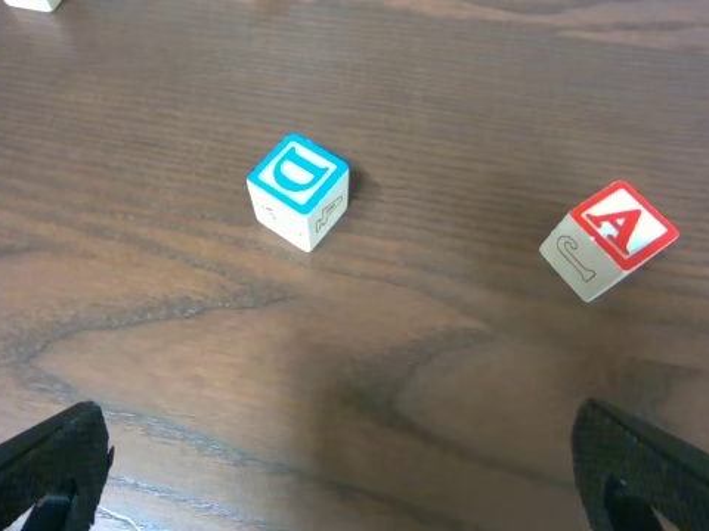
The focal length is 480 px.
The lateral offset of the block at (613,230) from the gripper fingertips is 0.10 meters right.
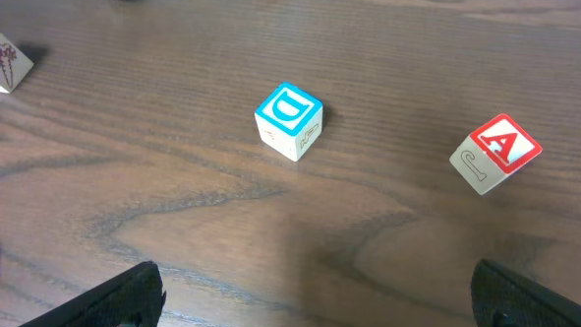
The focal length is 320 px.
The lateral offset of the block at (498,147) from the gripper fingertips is 0.10 meters right.
